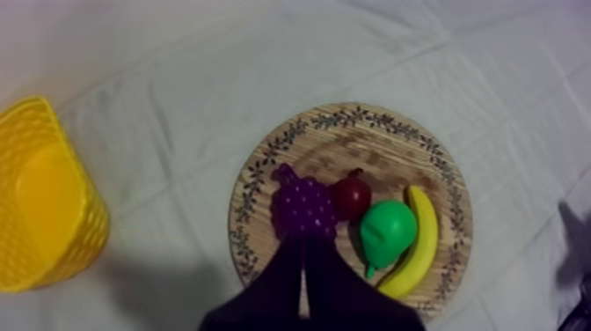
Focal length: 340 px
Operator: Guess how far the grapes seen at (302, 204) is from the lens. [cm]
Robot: ~38.1 centimetres
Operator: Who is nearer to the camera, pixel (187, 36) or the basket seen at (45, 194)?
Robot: the basket seen at (45, 194)
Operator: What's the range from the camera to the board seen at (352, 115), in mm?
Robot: ~464 millimetres
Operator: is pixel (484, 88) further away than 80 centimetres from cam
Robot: no
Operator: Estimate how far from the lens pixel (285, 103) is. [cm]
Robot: ~47.6 centimetres
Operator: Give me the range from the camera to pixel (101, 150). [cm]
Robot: ~44.0 centimetres
